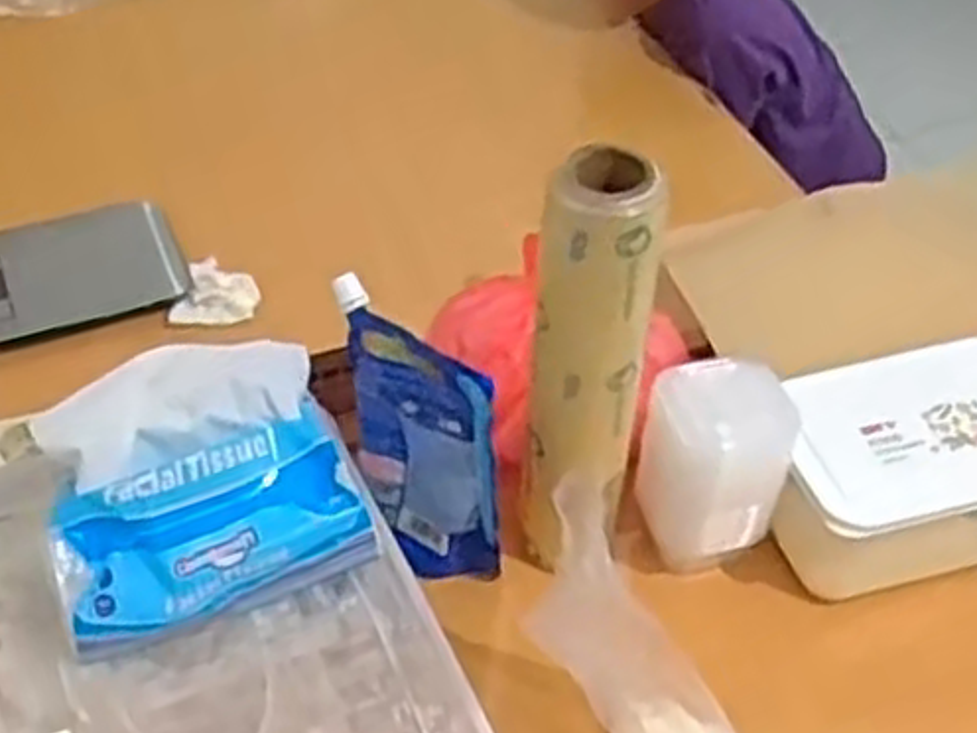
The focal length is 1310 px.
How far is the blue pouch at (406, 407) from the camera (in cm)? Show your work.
Endpoints: (345, 273), (491, 577)
Real size ~ 21.3 cm
Apparent size = sqrt((491 - 345)**2 + (577 - 273)**2) = 337 px
Distance from the camera = focal length * real size / apparent size = 1310 * 21.3 / 337 = 82.8 cm
